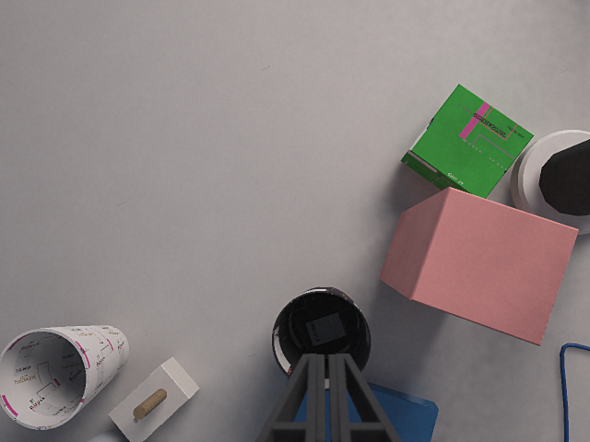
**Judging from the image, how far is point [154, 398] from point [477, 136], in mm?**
About 336 millimeters

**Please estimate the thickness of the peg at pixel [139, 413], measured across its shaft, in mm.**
About 10 millimeters

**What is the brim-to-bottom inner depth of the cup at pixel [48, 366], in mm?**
About 91 millimeters

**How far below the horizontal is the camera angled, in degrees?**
About 84 degrees

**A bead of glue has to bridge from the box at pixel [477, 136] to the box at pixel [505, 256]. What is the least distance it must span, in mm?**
About 22 millimeters

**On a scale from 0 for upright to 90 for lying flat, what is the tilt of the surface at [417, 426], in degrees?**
About 90 degrees

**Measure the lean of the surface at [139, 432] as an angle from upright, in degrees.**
About 90 degrees

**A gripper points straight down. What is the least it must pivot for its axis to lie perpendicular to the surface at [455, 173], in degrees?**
About 0 degrees

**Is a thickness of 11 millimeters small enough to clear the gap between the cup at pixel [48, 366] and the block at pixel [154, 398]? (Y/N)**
Y

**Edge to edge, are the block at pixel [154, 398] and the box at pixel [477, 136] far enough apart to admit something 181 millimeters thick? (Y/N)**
Y

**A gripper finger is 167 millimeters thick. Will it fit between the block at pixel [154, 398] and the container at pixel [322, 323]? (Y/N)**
N

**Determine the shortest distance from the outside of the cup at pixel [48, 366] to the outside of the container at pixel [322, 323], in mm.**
About 137 millimeters

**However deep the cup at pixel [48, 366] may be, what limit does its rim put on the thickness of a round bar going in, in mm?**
About 69 millimeters

